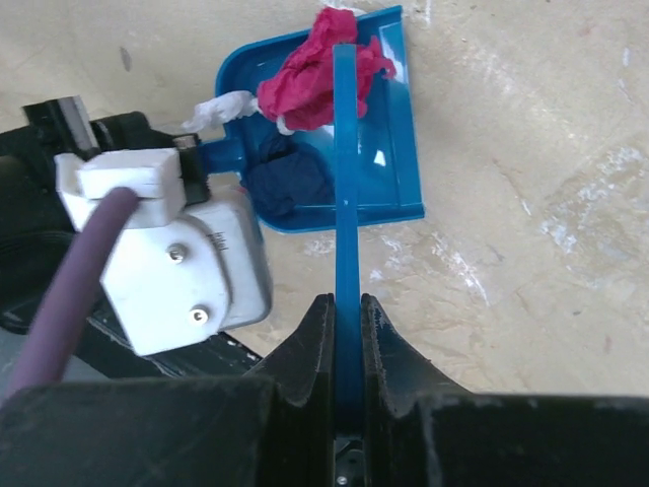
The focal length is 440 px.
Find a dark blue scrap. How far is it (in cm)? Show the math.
Pixel: (286, 183)
Edge pixels: (269, 136), (294, 207)
Size in the image = √((294 − 269)² + (207 − 136)²) = 75 px
Actual size ≈ 4.7 cm
Distance = focal length × actual size / size in the image = 440 × 4.7 / 75 = 27.6 cm
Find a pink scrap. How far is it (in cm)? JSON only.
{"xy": [295, 95], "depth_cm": 23.1}
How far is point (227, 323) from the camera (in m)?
0.14
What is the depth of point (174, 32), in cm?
27.5
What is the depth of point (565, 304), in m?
0.31
